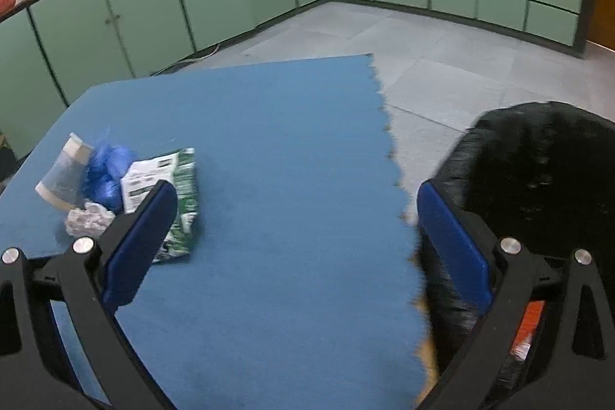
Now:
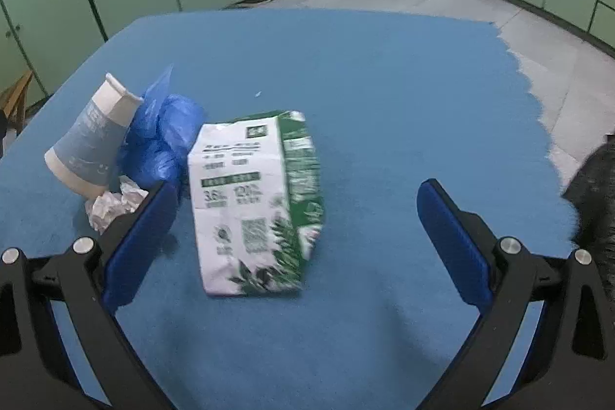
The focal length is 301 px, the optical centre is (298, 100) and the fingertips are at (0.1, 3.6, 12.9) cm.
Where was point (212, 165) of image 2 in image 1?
[134, 183]
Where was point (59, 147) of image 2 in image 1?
[45, 180]
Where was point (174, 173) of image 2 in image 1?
[117, 192]
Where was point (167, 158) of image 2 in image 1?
[112, 184]
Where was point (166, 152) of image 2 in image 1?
[111, 181]
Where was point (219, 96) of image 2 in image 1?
[147, 144]
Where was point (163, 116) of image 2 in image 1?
[108, 159]
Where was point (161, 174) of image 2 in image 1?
[109, 194]
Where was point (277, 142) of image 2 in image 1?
[174, 167]
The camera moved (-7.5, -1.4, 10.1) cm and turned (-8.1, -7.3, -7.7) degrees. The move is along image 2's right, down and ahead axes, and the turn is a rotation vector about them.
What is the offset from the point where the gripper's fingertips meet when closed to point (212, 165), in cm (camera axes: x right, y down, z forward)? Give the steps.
Same point in image 1: (134, 183)
Lens distortion: too large to triangulate
Depth ≈ 15.3 cm
Right of the camera ≈ -4.6 cm
Down from the camera ≈ 3.4 cm
Offset = (right, down, depth) - fingertips = (-4.6, 3.4, 15.3) - (0.1, 3.6, 12.9) = (-4.7, -0.2, 2.4) cm
Between the fingers? no
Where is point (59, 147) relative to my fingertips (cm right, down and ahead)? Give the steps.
Same point in image 1: (45, 180)
Lens distortion: too large to triangulate
Depth ≈ 14.0 cm
Right of the camera ≈ -14.8 cm
Down from the camera ≈ 2.9 cm
Offset = (right, down, depth) - fingertips = (-14.8, 2.9, 14.0) - (0.1, 3.6, 12.9) = (-14.9, -0.7, 1.1) cm
Between the fingers? no
